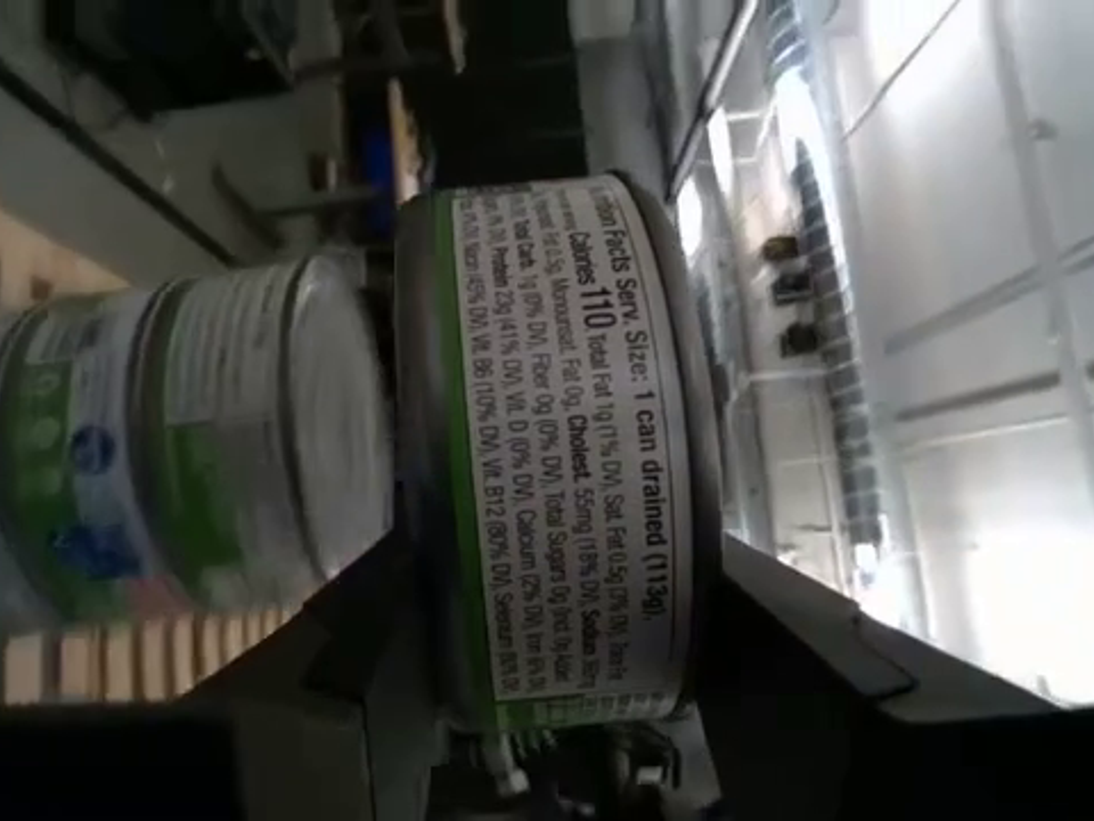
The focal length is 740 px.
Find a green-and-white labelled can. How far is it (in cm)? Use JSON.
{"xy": [265, 475], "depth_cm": 14.8}
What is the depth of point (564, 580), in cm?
8.4
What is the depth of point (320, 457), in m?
0.156
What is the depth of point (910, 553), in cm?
379.5
